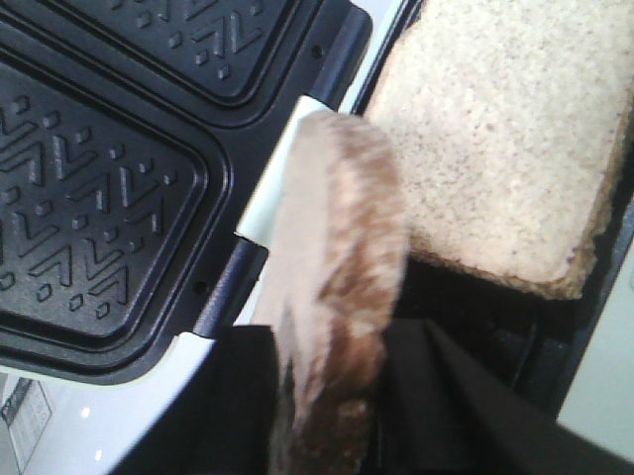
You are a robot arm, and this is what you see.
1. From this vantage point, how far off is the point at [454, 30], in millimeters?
190 mm
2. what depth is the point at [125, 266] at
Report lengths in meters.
0.222 m
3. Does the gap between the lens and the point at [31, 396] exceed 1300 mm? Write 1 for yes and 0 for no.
0
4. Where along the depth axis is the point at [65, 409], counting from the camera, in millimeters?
451 mm
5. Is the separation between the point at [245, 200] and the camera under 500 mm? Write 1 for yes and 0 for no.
1
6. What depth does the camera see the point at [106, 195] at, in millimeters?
214 mm
